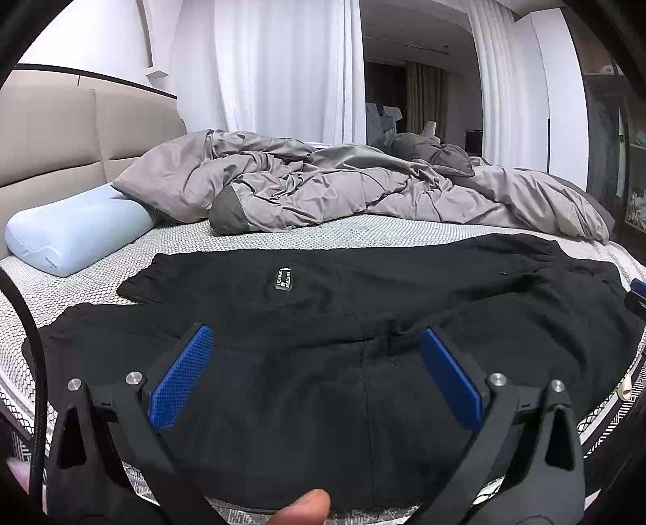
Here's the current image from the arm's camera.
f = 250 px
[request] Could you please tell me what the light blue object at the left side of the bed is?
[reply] A pillow
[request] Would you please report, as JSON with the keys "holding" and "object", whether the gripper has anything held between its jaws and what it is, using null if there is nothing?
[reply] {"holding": false, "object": null}
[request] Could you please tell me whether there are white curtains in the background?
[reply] Yes, there are.
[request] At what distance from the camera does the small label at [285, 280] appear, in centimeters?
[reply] 33.4 cm.
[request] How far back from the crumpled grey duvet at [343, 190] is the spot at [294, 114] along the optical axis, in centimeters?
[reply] 95.8 cm.
